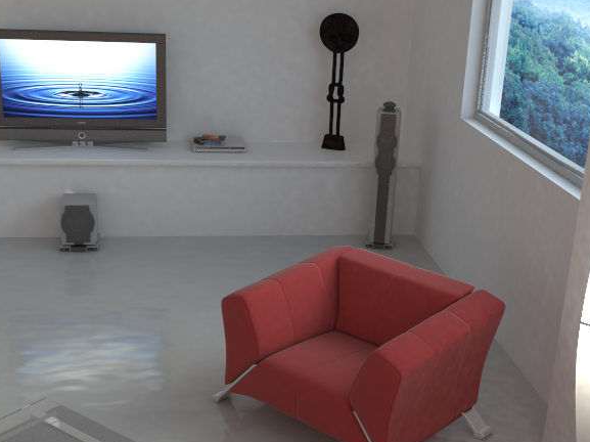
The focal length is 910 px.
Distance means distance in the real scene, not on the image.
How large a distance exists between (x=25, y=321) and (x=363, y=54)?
3.68m

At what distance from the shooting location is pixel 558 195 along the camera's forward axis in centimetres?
488

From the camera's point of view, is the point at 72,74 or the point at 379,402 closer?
the point at 379,402

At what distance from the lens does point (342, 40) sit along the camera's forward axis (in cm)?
749

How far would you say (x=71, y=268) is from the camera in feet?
21.9

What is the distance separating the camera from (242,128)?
7.85m

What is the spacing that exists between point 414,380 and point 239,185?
3.58m

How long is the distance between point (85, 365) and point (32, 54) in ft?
9.85

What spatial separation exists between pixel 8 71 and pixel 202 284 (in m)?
2.38

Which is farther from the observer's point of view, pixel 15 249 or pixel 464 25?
pixel 15 249

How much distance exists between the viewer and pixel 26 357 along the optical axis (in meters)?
5.32

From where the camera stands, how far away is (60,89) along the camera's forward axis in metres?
7.30

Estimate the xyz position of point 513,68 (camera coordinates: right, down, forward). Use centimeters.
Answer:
(141, -99, 585)

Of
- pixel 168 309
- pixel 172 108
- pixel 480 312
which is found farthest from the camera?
pixel 172 108

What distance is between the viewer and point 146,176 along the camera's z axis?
23.8 ft

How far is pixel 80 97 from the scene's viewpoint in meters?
7.34

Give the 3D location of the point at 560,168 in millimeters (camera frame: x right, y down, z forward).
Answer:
(1498, -296, 5085)

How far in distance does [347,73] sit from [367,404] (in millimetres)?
4264

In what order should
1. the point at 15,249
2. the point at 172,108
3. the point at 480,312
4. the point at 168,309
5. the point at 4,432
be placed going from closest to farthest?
the point at 4,432
the point at 480,312
the point at 168,309
the point at 15,249
the point at 172,108

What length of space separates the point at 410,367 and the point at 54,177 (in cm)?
407

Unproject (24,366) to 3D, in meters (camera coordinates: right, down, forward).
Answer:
(-1.55, 0.84, 5.21)

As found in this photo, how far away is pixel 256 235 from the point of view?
753cm

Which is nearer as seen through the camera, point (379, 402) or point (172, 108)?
point (379, 402)
